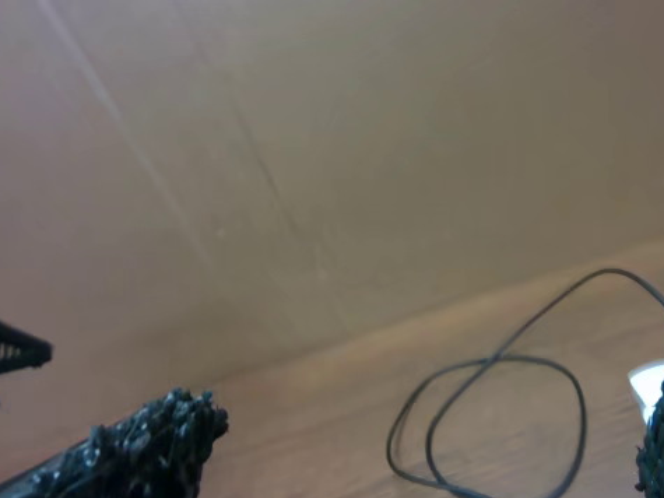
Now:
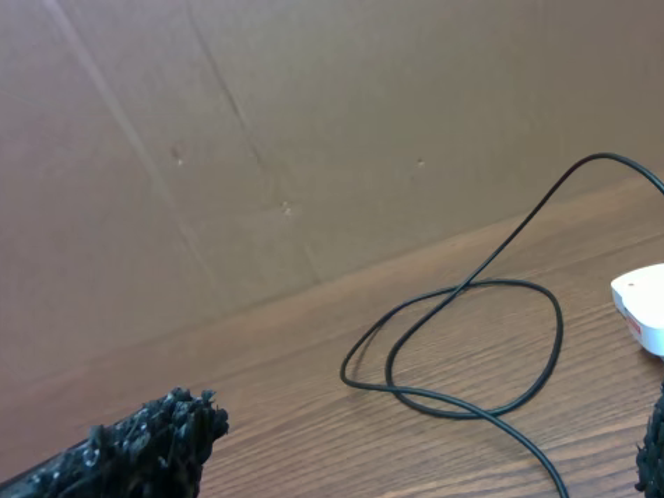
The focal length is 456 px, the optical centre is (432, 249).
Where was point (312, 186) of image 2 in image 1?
[344, 253]
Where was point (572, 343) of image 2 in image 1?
[595, 437]
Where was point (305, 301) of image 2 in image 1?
[339, 358]
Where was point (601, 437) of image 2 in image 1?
out of view
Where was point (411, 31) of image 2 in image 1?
[440, 115]
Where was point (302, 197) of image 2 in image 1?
[335, 262]
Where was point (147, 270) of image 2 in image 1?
[190, 328]
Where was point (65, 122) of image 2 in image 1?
[114, 200]
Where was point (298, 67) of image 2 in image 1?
[332, 148]
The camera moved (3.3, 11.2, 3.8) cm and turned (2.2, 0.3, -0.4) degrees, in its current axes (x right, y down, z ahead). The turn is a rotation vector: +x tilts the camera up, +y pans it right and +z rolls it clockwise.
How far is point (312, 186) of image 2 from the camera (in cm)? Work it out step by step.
Match in image 1: (344, 253)
Lens distortion: small
With the camera's turn undone = (344, 253) rotated by (-2.2, -0.3, 0.4) degrees = (341, 270)
Parallax in y = 270 - 186 = 84 px
Pixels from centre = 270 - 249 = 21 px
Depth = (focal length * move down - pixels from centre * move ahead) / parallax = (456 * 11.2 - 21 * 3.8) / 84 = (5107.2 - 79.8) / 84 = 5027.4 / 84 = 59.8 cm
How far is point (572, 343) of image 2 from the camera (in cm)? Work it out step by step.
Match in image 1: (595, 437)
Lens distortion: small
With the camera's turn undone = (595, 437) rotated by (-2.2, -0.3, 0.4) degrees = (594, 459)
Parallax in y = 459 - 343 = 116 px
Pixels from centre = 459 - 249 = 210 px
Depth = (focal length * move down - pixels from centre * move ahead) / parallax = (456 * 11.2 - 210 * 3.8) / 116 = (5107.2 - 798) / 116 = 4309.2 / 116 = 37.1 cm
